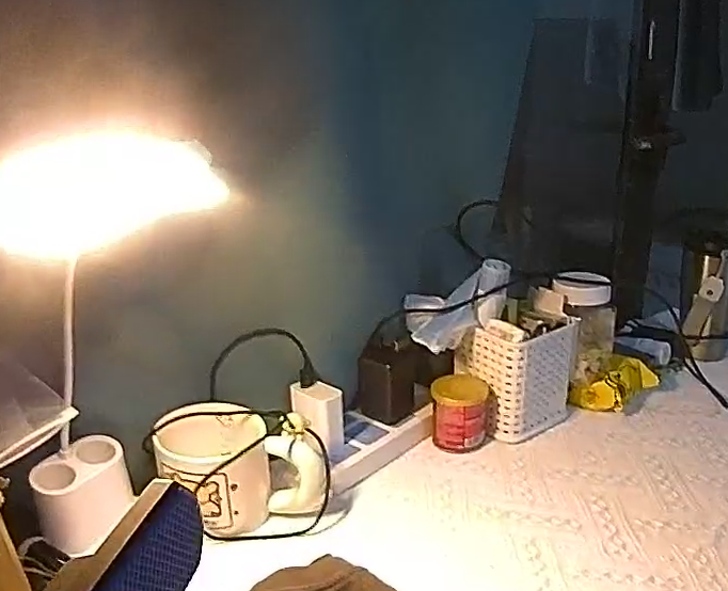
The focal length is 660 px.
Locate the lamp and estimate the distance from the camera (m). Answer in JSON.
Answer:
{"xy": [77, 451], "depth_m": 0.491}

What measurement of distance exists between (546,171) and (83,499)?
64.7 cm

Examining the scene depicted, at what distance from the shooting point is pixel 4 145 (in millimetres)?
372

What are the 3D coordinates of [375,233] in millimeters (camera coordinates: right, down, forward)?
(10, -56, 587)

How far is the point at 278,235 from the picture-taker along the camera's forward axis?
0.53m

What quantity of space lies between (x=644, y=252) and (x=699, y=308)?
17.6 cm

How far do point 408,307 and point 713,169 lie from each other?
1371 millimetres

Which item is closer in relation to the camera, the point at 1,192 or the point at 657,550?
the point at 1,192

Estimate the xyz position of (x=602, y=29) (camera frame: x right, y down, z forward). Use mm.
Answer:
(307, -360, 783)

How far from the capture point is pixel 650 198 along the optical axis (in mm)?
892

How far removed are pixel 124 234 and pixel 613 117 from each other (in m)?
0.68

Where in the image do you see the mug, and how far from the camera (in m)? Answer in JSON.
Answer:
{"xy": [216, 473], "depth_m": 0.486}

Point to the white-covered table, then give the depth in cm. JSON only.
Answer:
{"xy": [621, 579], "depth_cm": 44.3}

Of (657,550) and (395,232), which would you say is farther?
(395,232)

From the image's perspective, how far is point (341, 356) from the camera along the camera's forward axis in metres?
0.62

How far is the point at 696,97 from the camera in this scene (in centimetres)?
168.3

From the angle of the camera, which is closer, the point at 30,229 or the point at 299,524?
the point at 30,229

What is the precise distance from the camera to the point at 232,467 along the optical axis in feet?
1.62

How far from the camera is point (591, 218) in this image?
88.3 centimetres

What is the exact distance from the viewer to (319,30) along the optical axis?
1.491ft
